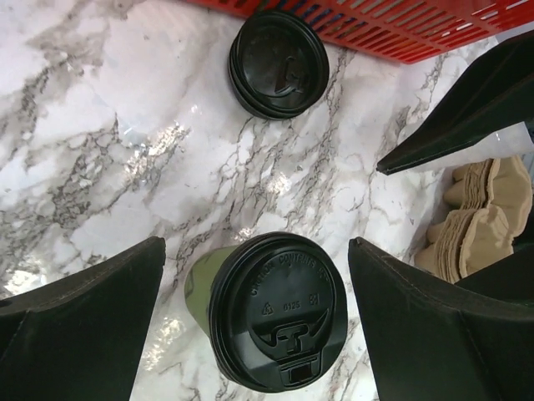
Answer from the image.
Query: Left or right of the gripper: the lid at x=279, y=301?
Result: Right.
